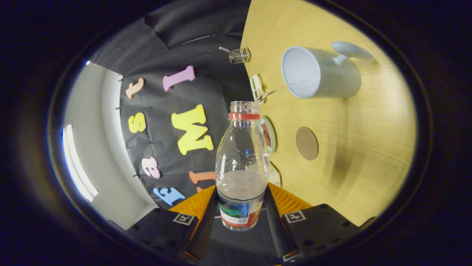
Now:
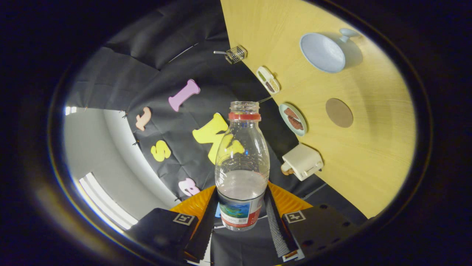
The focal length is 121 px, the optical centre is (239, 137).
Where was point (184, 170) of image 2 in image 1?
[151, 148]
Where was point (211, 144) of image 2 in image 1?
[184, 131]
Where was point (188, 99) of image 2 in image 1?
[180, 83]
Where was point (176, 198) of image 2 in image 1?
[135, 174]
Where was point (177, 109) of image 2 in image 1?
[166, 89]
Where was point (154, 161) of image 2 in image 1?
[127, 131]
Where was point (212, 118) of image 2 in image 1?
[194, 108]
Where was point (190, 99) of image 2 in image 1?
[182, 84]
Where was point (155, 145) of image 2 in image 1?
[134, 116]
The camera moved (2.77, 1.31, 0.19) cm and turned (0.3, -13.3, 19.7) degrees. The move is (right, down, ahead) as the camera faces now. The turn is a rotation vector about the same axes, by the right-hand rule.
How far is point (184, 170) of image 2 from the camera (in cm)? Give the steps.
Same point in image 1: (151, 148)
Lens distortion: too large to triangulate
Depth by eye: about 101.5 cm
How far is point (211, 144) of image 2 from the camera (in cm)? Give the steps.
Same point in image 1: (184, 131)
Lens distortion: small
Corrected for the turn = (184, 131) rotated by (-0.3, 13.3, -19.7) degrees = (216, 145)
Parallax in x = 216 - 211 = 5 px, too small to triangulate
Depth by eye: about 94.5 cm
